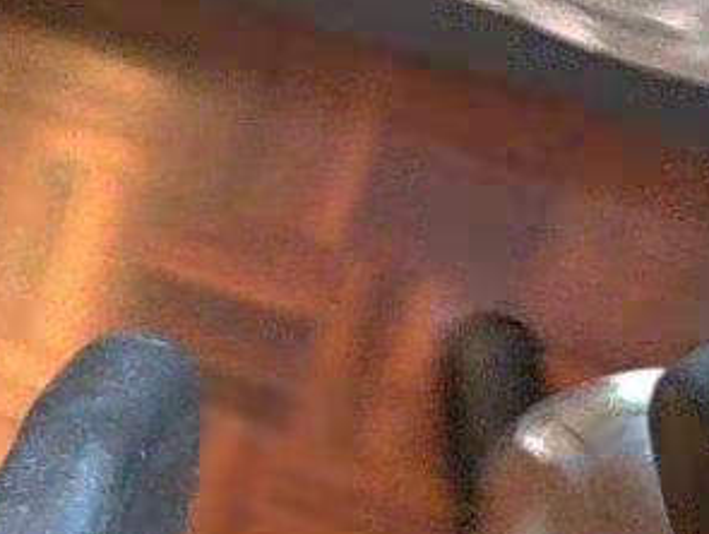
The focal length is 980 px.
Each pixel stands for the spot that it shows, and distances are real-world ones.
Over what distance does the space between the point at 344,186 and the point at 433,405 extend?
0.528 ft

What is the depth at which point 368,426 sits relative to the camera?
0.659m

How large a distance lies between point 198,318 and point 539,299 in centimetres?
23.3

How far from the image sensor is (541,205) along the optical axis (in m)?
0.652

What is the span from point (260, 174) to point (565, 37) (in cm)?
27.8

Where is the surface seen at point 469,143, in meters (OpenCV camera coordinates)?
(0.077, -0.081, 0.652)

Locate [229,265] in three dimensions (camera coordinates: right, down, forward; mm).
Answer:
(-85, 1, 656)

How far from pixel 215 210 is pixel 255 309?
0.072 meters

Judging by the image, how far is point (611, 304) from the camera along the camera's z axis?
656 millimetres

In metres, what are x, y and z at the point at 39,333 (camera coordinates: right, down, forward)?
(-0.216, 0.046, 0.658)

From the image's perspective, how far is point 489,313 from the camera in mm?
654

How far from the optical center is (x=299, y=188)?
0.655m

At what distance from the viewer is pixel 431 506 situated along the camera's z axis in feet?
2.170

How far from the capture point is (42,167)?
0.658 meters

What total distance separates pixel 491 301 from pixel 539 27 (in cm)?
26.2

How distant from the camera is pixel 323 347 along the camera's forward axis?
65.7cm

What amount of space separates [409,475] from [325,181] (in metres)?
0.209

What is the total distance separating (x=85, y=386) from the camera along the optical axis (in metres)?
0.085
